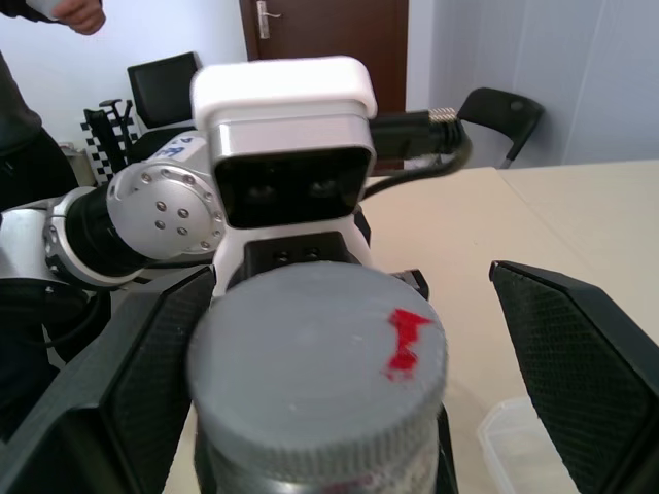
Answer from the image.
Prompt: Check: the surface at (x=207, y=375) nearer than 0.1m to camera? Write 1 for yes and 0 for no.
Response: 1

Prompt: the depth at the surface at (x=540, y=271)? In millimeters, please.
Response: Around 87mm.

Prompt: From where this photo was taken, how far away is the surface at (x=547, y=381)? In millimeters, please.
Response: Around 77mm.

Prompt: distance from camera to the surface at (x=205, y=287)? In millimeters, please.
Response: Around 92mm.

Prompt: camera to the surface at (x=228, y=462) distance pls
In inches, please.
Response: Around 2.7in.

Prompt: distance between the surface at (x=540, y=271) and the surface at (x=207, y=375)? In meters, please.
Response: Around 0.072m.

